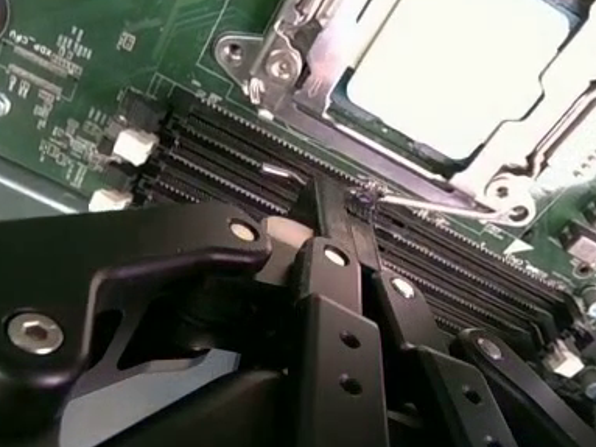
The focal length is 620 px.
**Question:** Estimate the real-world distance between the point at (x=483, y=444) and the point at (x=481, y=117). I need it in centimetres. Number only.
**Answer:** 10

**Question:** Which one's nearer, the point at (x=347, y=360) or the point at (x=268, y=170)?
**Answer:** point at (x=347, y=360)

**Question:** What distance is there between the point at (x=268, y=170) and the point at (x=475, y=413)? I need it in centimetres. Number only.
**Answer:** 10

